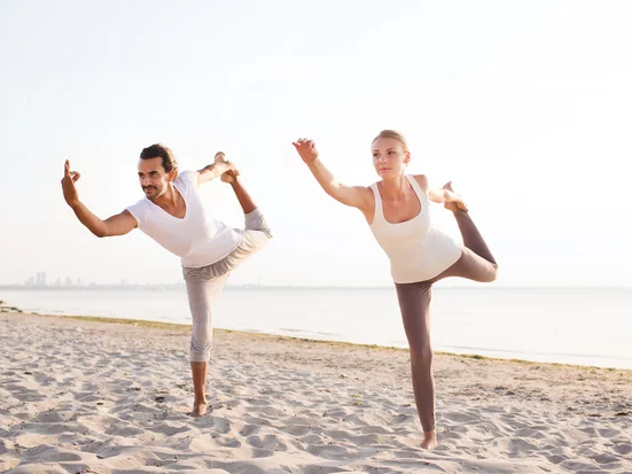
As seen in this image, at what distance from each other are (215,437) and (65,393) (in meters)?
2.26

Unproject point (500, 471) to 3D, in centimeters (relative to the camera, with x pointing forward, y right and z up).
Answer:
(341, 109, -138)

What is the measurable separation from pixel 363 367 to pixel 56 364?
202 inches

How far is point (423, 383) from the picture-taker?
421 cm

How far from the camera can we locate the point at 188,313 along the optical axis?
102 feet

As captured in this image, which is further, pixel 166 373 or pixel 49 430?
pixel 166 373

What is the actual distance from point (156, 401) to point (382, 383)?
12.4ft

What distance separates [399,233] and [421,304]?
0.58 meters

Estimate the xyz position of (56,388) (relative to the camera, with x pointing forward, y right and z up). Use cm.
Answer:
(587, -268, -156)

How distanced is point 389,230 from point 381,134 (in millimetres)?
690

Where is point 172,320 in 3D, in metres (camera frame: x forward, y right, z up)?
(26.13, -6.57, -3.83)

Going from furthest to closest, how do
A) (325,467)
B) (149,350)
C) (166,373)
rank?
(149,350) → (166,373) → (325,467)

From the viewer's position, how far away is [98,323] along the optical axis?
20.3 m

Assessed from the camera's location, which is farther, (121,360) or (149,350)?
(149,350)

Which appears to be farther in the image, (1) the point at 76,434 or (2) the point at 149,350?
(2) the point at 149,350

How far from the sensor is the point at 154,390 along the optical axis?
239 inches

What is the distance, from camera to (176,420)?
15.6 feet

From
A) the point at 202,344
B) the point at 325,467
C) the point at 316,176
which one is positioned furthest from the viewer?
the point at 202,344

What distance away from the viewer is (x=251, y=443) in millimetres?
4110

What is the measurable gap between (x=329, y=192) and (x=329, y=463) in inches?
68.8

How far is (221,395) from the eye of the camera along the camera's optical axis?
6081 mm

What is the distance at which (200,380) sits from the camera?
5.18 m

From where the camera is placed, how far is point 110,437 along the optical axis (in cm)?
406
